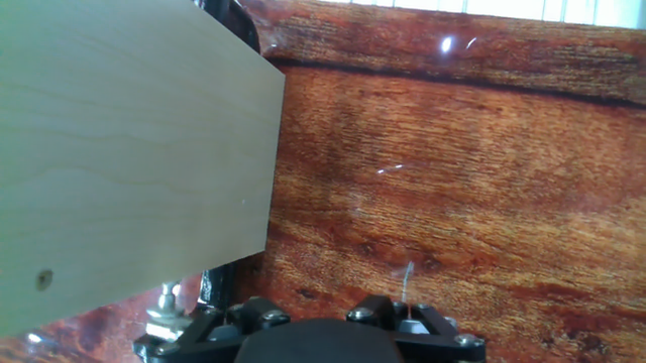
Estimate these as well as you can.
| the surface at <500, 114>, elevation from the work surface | 0.0 inches |
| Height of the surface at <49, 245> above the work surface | 10.0 inches |
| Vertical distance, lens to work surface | 16.0 inches |
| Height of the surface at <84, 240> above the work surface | 9.3 inches |
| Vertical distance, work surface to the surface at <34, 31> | 10.8 inches |
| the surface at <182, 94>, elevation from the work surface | 6.8 inches |
